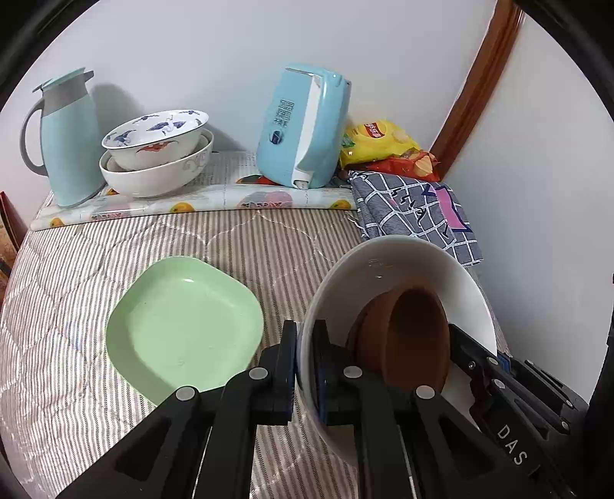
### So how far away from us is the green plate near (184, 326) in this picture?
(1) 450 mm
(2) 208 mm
2

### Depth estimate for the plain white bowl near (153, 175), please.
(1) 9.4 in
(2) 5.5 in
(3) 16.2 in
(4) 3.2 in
1

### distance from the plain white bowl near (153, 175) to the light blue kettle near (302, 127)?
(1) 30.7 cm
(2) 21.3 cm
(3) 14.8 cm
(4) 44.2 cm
2

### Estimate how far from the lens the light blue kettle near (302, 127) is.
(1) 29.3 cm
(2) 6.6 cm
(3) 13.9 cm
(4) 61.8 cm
1

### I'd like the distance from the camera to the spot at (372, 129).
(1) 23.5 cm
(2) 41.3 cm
2

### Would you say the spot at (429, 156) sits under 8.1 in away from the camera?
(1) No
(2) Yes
1

